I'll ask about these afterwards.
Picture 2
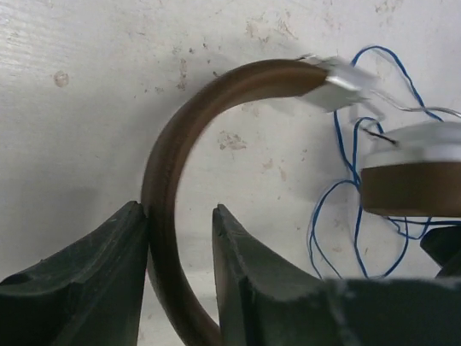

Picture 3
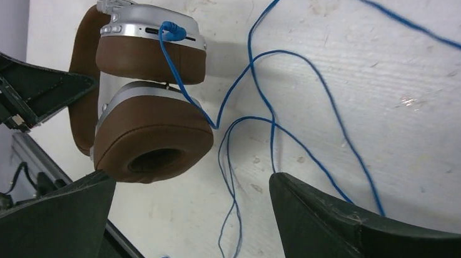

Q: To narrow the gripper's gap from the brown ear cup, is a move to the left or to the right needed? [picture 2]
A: right
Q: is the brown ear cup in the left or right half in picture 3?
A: left
